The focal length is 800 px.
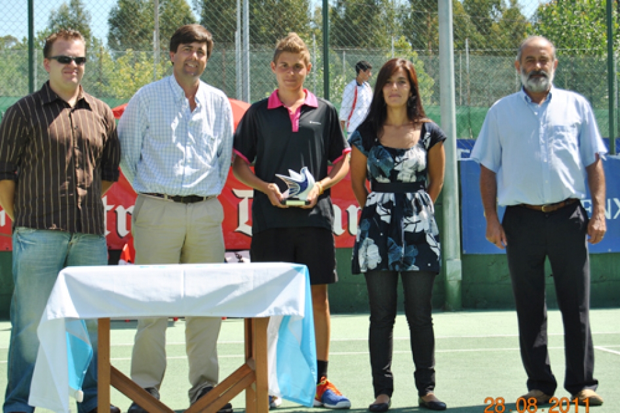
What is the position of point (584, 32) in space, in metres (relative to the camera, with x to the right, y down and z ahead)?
(7.83, -4.96, 22.66)

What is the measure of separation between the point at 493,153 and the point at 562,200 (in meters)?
0.52

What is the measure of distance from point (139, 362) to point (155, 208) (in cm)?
90

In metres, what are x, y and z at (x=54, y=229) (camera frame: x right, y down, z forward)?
(-1.38, 0.12, 4.30)

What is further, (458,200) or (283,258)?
(458,200)

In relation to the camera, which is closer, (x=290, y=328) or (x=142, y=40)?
(x=290, y=328)

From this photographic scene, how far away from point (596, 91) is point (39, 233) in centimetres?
936

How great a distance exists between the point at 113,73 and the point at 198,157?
10.8 metres

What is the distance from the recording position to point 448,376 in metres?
5.41

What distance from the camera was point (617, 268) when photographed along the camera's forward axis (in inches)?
350

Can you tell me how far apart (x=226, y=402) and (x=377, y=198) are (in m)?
1.57

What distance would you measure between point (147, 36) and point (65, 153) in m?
9.74

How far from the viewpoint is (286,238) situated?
480 cm

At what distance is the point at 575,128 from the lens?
4.72m

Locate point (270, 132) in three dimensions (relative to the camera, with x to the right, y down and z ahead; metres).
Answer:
(-0.24, -0.45, 4.82)

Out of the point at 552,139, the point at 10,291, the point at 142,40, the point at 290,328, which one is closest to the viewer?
the point at 290,328

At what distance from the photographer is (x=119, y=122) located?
4859 mm

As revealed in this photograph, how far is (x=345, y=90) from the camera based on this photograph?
11.4m

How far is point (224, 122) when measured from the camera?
4.88 metres

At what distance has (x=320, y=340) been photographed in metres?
4.86

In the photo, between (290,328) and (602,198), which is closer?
(290,328)

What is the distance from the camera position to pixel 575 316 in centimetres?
470

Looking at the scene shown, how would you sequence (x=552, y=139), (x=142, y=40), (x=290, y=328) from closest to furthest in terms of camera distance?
(x=290, y=328) < (x=552, y=139) < (x=142, y=40)
